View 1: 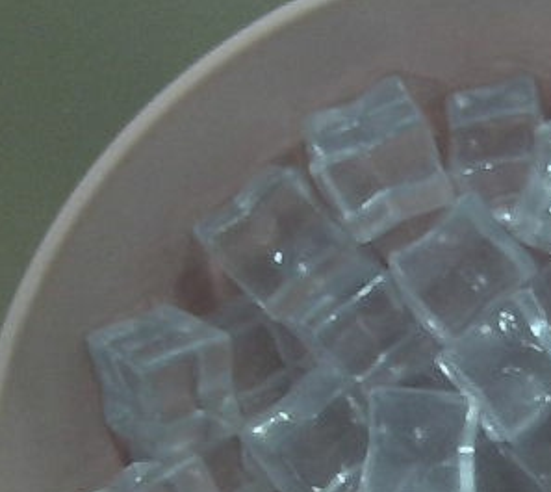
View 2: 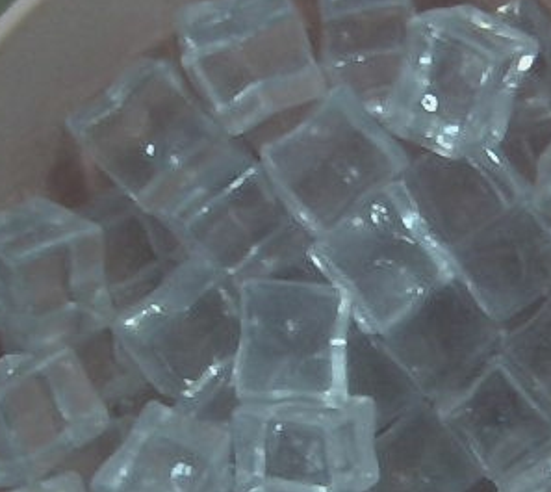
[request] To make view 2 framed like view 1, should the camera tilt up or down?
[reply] Up
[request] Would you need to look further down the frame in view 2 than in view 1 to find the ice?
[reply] No
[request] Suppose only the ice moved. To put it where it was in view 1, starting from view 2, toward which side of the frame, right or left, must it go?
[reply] Right
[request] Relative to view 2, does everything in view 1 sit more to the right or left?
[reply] Right
